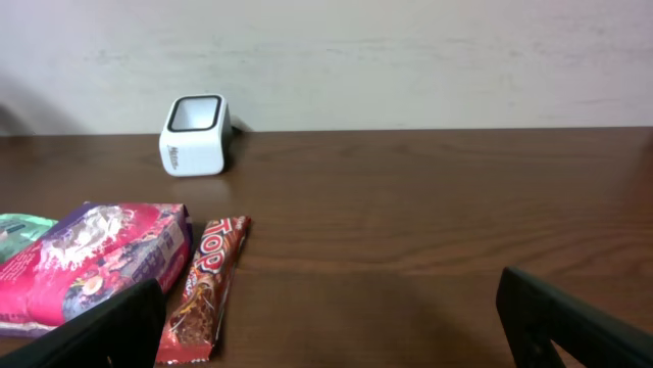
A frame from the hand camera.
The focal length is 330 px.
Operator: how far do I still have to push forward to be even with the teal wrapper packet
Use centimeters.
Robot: ~20.8 cm
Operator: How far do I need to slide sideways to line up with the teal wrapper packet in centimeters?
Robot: 30.4 cm left
